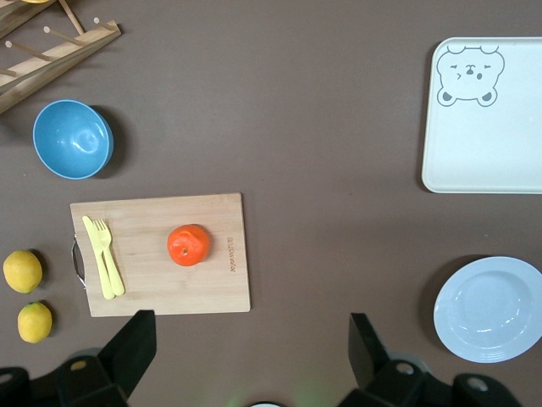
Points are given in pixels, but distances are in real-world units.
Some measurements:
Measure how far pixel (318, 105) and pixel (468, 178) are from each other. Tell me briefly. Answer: About 30.9 cm.
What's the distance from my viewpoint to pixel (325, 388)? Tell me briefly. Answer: It's roughly 69.8 cm from the lens.
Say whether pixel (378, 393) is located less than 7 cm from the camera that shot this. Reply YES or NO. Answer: NO.
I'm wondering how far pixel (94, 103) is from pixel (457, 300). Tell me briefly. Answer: Roughly 78.8 cm.
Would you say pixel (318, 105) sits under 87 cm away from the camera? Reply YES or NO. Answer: YES.
